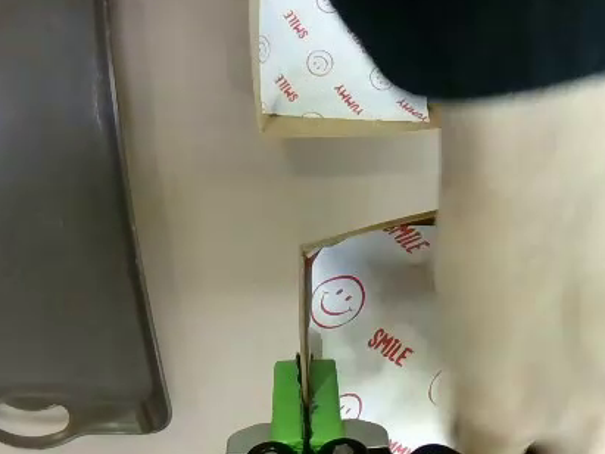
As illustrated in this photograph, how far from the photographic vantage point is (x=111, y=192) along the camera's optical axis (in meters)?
0.369

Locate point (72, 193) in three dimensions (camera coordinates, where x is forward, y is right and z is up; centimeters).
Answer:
(36.7, -16.9, 2.4)

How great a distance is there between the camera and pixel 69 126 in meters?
0.351

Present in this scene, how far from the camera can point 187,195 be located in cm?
37.8

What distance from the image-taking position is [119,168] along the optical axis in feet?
1.190

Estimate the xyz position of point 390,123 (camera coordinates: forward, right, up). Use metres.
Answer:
(0.371, 0.063, 0.074)

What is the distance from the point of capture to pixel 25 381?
42.1 cm

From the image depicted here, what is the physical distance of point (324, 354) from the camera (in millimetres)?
153

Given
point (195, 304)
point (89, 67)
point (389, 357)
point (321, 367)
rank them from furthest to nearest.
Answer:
1. point (195, 304)
2. point (89, 67)
3. point (389, 357)
4. point (321, 367)

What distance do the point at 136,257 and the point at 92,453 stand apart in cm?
22.2

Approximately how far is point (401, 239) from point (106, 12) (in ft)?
0.916

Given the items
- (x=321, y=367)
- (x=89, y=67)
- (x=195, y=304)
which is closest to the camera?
(x=321, y=367)

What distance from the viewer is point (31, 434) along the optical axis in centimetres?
43.1

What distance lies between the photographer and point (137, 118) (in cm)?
35.7

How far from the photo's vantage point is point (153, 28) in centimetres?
33.7

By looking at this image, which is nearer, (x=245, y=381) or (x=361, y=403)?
(x=361, y=403)

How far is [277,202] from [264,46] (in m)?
0.111

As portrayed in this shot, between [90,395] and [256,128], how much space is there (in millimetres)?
273

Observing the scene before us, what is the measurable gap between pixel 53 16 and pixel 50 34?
1.3 cm

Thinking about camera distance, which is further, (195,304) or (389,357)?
(195,304)

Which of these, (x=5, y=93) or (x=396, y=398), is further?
(x=5, y=93)

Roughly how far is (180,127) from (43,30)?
123 millimetres

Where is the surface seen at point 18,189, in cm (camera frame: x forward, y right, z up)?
(36.3, -21.4, 2.8)
